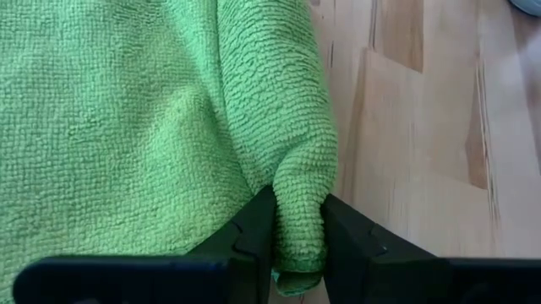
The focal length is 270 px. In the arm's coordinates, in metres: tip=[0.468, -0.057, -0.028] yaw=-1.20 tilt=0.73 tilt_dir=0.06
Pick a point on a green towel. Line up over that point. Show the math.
Green towel: at (166, 115)
Where the gripper would land: (298, 202)
Error right in the picture ≈ -0.054 m
Error up in the picture ≈ 0.033 m
Picture right, in the arm's axes = (cos(yaw), sin(yaw)) = (cos(-1.20), sin(-1.20)) = (0.362, -0.932)
Picture up, in the arm's axes = (-sin(yaw), cos(yaw)) = (0.932, 0.362)
Move = error right * picture right + error up * picture up = -0.054 * (0.362, -0.932) + 0.033 * (0.932, 0.362) = (0.011, 0.062) m
Goal = tip + move = (0.468, -0.057) + (0.011, 0.062) = (0.479, 0.005) m
Distance to move = sqrt(0.011^2 + 0.062^2) = 0.063 m
Lined up before moving (within 0.02 m)? 0.063 >= 0.02, so no
